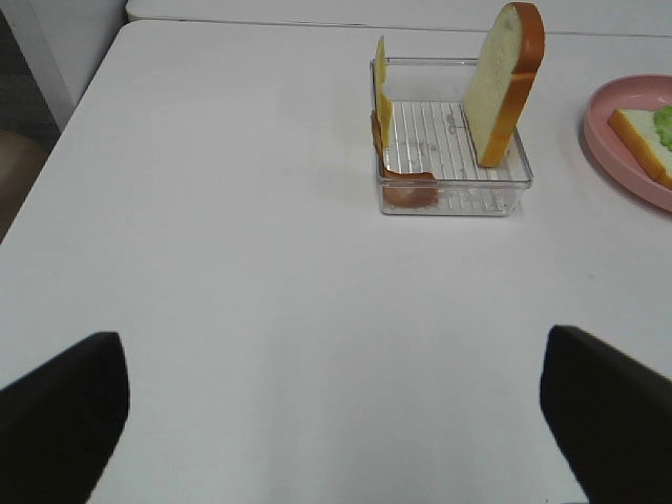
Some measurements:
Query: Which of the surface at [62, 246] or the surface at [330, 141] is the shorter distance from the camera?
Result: The surface at [62, 246] is nearer.
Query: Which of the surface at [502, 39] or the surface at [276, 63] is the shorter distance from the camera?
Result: The surface at [502, 39] is nearer.
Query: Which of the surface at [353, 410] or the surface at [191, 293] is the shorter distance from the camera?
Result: The surface at [353, 410] is nearer.
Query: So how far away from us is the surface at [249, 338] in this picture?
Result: Somewhere near 394mm.
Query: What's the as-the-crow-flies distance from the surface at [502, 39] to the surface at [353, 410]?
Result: They're about 351mm apart.
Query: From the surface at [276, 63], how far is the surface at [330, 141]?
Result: Estimated: 158mm.
